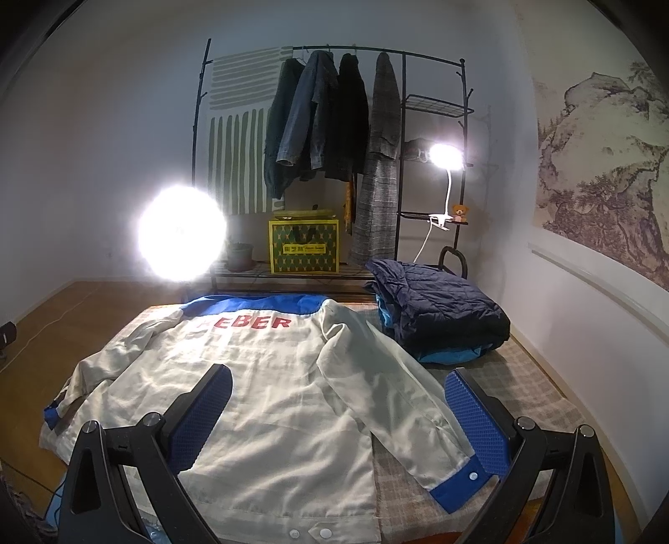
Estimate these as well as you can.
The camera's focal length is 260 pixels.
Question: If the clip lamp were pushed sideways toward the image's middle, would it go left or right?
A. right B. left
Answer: B. left

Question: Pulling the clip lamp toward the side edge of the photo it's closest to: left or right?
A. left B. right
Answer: B. right

